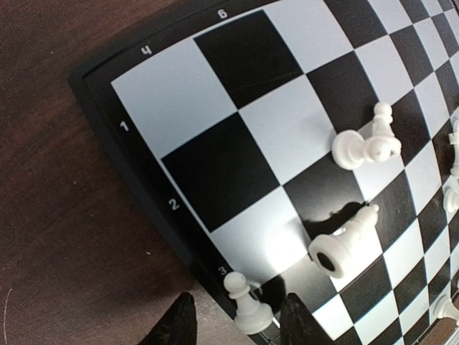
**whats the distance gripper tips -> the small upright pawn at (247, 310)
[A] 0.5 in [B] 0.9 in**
A

